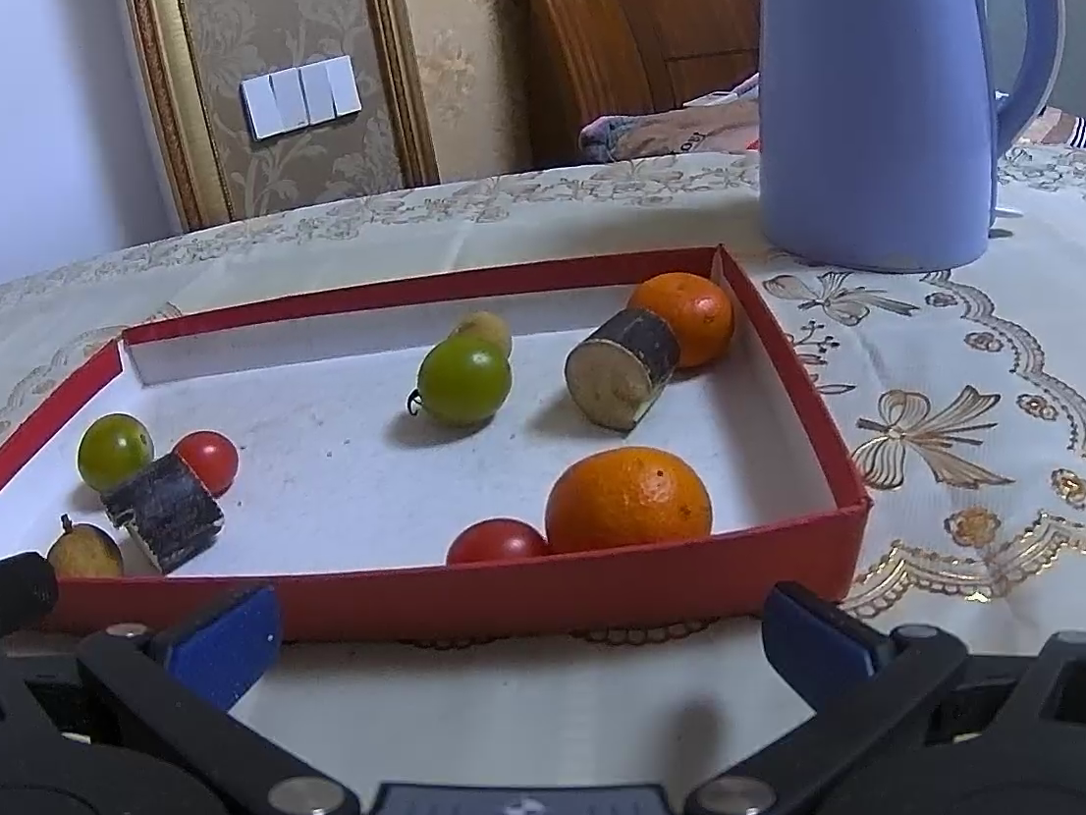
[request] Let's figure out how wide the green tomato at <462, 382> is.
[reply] 3.4 centimetres
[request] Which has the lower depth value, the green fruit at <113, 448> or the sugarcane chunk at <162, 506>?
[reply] the sugarcane chunk
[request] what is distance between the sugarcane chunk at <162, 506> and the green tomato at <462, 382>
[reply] 11.8 centimetres
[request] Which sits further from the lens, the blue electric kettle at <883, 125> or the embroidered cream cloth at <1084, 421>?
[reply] the blue electric kettle
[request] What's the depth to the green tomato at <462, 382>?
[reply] 27.3 centimetres
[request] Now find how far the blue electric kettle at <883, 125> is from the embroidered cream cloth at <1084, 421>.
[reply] 19.6 centimetres
